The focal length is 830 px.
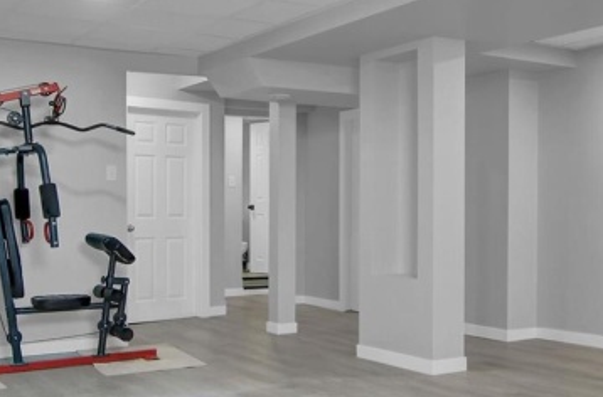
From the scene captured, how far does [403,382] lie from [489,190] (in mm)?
2487

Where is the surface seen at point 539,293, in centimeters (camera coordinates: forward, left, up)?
(706, -206, -82)

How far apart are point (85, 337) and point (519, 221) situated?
12.0ft

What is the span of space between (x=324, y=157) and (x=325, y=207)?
57 cm

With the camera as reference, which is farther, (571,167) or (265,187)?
(265,187)

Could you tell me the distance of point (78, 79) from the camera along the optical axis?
6.79 m

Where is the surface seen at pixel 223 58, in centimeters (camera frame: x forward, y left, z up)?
(690, 63, 115)

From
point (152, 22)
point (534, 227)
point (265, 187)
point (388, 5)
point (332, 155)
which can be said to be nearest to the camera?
point (388, 5)

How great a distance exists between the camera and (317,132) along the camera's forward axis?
945 cm

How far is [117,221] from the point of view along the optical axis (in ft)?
22.7

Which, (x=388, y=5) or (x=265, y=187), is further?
(x=265, y=187)

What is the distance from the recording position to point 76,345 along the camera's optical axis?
6.59 meters

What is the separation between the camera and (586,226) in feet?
21.7

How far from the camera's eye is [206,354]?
6.39 meters

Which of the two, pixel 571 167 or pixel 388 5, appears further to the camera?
pixel 571 167

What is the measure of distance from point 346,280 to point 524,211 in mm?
2552

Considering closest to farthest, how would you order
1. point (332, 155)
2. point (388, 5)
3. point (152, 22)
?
1. point (388, 5)
2. point (152, 22)
3. point (332, 155)

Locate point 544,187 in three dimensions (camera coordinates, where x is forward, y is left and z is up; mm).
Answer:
(7011, -2091, 94)

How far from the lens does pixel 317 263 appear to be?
31.1ft

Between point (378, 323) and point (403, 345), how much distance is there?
1.10ft

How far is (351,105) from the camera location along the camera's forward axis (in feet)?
26.3

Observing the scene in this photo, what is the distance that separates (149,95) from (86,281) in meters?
2.27

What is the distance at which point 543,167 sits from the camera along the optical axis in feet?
23.1
